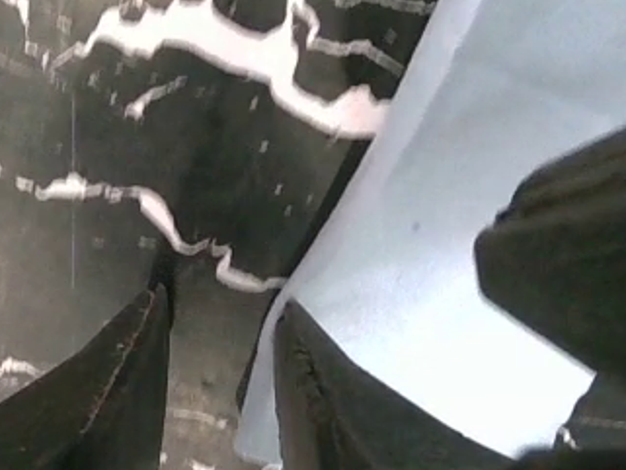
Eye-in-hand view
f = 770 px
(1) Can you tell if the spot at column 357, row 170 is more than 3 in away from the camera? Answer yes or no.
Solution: yes
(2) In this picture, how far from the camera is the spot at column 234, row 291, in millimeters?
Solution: 149 mm
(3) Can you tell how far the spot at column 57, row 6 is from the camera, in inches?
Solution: 4.9 in
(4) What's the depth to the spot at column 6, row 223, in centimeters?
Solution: 13.9 cm
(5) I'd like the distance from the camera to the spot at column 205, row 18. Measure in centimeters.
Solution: 12.8 cm
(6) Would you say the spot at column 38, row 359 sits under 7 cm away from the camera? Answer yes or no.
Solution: no
